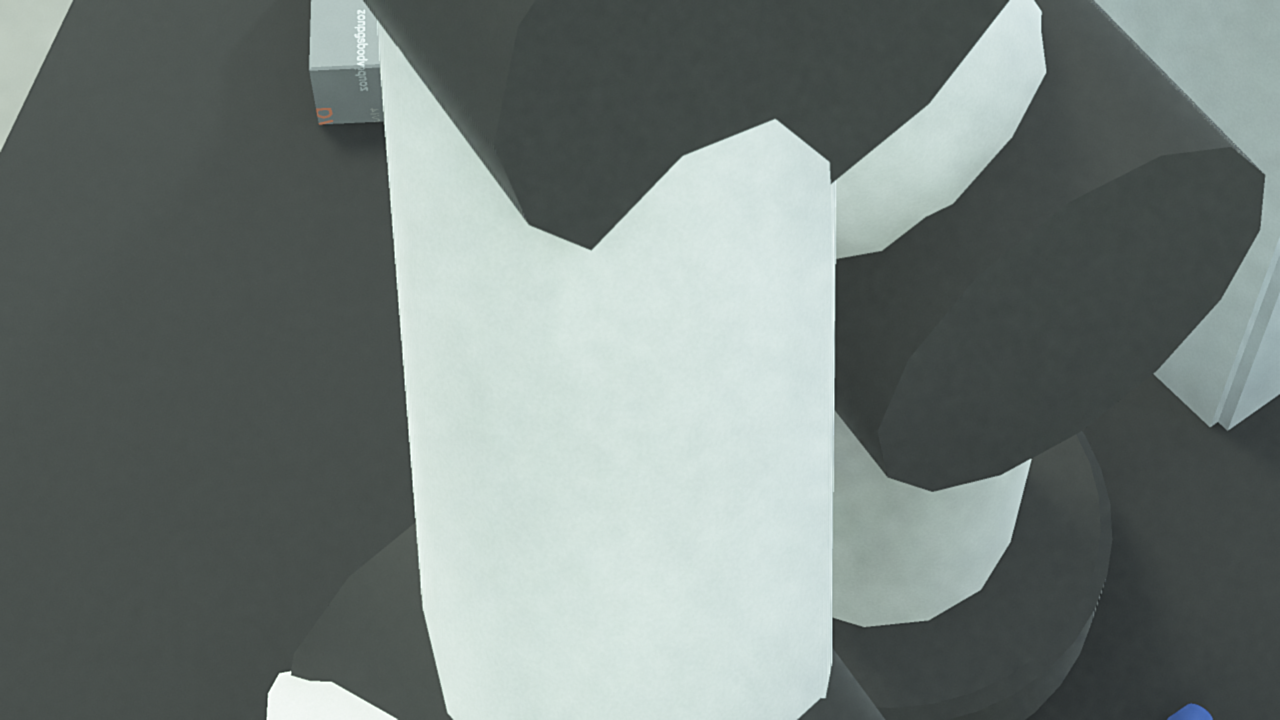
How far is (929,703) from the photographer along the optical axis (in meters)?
0.645

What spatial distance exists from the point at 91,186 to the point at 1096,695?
1.231 feet

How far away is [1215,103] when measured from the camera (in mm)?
650

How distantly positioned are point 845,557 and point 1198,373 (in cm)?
16.1

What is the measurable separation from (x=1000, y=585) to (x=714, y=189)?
0.990 ft

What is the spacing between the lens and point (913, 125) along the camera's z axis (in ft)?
1.499

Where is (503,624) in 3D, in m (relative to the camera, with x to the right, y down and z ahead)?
(-0.025, 0.049, 0.433)

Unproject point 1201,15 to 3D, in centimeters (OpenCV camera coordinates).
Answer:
(15.3, -9.4, 63.5)

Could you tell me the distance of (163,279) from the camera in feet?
2.535

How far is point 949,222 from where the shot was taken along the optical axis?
1.594 ft

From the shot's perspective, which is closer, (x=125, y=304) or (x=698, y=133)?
(x=698, y=133)

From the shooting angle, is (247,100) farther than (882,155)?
Yes

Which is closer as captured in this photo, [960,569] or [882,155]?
[882,155]

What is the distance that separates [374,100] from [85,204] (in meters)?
0.104

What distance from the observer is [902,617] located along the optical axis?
0.657m

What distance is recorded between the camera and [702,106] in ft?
1.250

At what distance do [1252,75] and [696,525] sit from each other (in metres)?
0.283

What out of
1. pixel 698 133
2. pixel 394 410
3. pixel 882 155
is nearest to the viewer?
pixel 698 133

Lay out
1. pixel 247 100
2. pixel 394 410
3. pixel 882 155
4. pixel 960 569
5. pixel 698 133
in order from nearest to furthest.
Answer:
pixel 698 133
pixel 882 155
pixel 960 569
pixel 394 410
pixel 247 100

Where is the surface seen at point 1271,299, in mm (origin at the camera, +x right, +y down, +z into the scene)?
(185, -18, 682)

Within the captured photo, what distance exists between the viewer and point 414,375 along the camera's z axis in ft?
1.427

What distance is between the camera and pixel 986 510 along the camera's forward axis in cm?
62.4

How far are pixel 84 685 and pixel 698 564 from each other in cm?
32.3
